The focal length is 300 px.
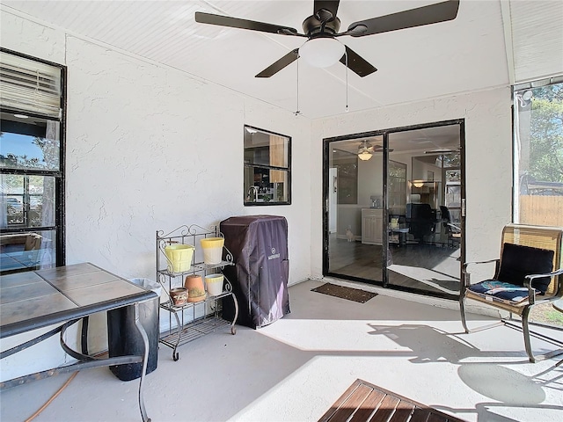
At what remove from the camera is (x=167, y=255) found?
2.63 meters

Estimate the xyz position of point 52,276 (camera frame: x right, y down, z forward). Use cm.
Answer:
(-148, 42, 193)

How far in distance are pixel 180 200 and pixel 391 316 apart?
2.72m

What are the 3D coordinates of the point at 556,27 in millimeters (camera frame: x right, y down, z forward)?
(2080, -1388, 2252)

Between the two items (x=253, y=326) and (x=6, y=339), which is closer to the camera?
(x=6, y=339)

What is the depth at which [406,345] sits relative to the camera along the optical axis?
2.76 metres

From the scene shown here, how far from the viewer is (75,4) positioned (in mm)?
2062

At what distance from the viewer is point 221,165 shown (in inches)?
141

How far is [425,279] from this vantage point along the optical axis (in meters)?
4.14

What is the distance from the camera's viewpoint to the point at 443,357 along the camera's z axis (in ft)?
8.39

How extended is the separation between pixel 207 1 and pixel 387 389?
2.94 m

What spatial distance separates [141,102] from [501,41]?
3.17 m

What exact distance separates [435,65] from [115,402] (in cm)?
387

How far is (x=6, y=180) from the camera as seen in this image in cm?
216

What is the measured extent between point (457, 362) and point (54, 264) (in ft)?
11.1

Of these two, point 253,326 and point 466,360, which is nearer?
point 466,360

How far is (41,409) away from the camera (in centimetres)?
190

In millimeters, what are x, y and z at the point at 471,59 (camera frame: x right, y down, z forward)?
(1765, -1406, 2758)

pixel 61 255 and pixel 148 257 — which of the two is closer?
pixel 61 255

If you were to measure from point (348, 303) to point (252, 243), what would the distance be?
5.46 ft

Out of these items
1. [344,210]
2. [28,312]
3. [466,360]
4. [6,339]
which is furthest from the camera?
[344,210]

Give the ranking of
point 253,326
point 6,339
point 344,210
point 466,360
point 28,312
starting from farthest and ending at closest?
point 344,210, point 253,326, point 466,360, point 6,339, point 28,312

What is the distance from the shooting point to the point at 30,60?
2.24 meters
